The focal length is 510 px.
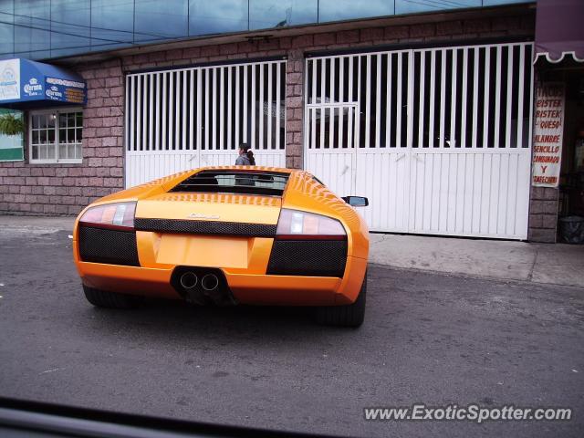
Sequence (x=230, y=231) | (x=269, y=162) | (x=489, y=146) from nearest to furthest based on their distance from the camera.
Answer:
(x=230, y=231) < (x=489, y=146) < (x=269, y=162)

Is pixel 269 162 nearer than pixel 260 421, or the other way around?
pixel 260 421

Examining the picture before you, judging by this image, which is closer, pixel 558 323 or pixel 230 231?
pixel 230 231

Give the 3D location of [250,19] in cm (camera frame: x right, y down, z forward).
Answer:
(-79, -381, 977)

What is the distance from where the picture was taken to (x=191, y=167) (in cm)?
1098

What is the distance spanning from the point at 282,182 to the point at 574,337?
251 cm

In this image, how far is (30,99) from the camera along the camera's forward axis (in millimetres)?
11133

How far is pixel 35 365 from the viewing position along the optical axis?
288 centimetres

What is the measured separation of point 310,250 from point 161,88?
362 inches

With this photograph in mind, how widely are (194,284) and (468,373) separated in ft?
5.61

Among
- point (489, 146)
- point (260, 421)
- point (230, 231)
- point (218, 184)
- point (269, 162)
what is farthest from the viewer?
point (269, 162)

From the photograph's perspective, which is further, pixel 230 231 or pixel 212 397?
pixel 230 231

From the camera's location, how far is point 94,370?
284 centimetres

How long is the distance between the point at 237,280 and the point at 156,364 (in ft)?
2.20

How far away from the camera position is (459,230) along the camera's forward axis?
855cm

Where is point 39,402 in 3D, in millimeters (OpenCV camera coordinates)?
(-543, 396, 1101)

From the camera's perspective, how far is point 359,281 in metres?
3.35

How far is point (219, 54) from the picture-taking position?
34.0 ft

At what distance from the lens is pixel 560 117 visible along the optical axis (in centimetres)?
781

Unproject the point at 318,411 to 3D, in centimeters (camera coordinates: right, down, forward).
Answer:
(12, 92, 244)

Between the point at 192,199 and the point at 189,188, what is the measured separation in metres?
0.64

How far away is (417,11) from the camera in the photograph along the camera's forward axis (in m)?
8.38

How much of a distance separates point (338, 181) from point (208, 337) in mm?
6301
